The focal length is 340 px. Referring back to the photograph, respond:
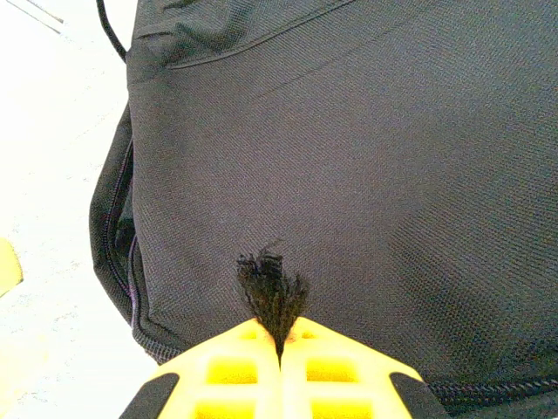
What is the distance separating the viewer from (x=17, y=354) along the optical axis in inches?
15.50

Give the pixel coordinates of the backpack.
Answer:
(349, 157)

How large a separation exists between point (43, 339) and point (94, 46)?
1.262ft

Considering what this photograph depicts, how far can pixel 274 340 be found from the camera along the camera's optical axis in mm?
77

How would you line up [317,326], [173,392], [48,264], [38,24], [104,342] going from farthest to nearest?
[38,24] → [48,264] → [104,342] → [317,326] → [173,392]

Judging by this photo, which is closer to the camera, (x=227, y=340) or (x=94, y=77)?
(x=227, y=340)

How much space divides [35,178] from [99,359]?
0.300 meters

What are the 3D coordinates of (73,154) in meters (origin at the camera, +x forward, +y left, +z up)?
(0.435, 0.269, 0.067)

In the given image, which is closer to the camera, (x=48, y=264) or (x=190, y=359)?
(x=190, y=359)

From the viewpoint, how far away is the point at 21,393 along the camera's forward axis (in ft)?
1.220

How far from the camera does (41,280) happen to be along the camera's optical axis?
40.5cm

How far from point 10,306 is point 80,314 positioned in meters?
0.159

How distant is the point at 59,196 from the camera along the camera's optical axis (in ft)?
1.403

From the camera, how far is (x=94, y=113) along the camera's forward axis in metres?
0.431

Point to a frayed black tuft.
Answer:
(272, 292)

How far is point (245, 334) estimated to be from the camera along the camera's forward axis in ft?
0.262

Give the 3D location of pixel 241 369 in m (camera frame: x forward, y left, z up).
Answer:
(0.072, 0.009, -0.035)

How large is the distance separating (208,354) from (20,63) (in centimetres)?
67.5

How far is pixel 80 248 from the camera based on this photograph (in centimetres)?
37.7
